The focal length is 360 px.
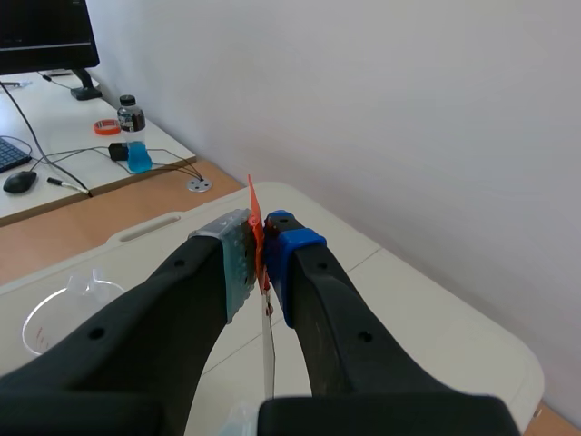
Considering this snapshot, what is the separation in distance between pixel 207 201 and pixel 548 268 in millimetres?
799

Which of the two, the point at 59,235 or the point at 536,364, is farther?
the point at 59,235

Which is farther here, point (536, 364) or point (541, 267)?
point (541, 267)

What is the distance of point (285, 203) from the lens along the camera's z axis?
0.665m

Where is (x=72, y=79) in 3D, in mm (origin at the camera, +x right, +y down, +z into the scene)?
(-1006, -614, 1577)

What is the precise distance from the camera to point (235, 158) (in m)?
1.059

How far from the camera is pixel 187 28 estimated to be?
3.195ft

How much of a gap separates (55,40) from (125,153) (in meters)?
0.486

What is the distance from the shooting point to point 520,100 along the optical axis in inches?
19.26

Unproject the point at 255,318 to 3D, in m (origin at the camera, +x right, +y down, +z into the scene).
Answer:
(-0.053, 0.134, 0.466)

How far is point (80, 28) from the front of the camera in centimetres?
118.9

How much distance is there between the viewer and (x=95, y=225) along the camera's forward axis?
2.888 feet

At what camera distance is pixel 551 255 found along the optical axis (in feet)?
1.758

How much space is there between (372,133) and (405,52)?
155 millimetres

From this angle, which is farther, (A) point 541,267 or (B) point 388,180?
(B) point 388,180

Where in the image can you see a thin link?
[270, 310]

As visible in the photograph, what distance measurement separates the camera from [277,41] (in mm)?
764

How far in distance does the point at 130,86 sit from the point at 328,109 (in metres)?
1.016
